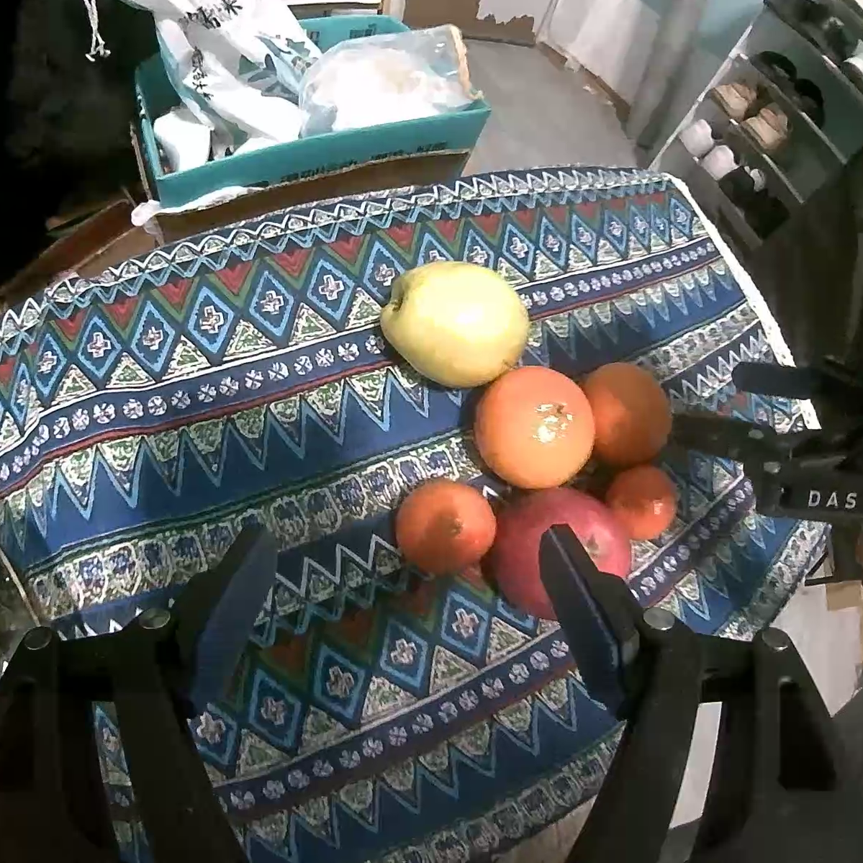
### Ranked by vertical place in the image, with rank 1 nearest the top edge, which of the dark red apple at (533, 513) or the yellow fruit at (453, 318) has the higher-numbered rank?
the dark red apple

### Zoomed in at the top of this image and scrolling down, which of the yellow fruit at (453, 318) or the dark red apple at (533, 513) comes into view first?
the yellow fruit

